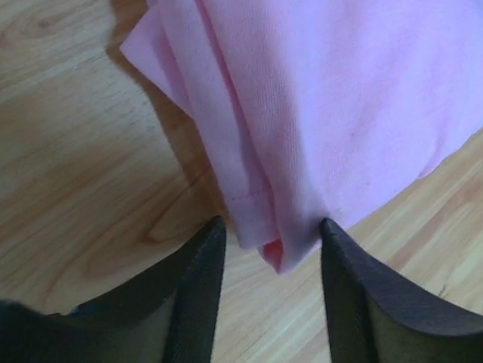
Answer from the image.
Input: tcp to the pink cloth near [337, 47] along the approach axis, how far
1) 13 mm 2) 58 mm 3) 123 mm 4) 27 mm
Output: 4
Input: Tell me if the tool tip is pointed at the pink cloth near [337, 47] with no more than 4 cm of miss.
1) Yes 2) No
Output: 2
